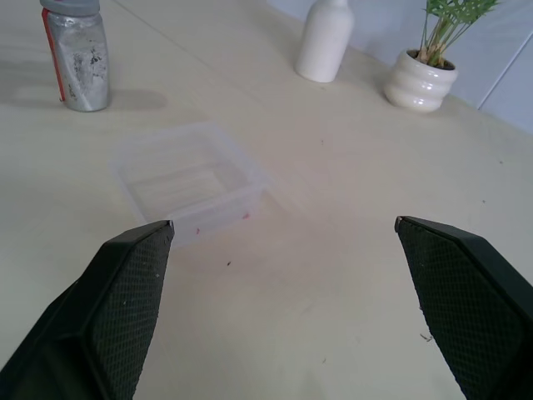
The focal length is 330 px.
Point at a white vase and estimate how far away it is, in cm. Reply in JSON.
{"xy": [417, 87], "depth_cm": 53.3}
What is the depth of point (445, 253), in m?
0.077
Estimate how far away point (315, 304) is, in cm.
22.6
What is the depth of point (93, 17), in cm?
31.6
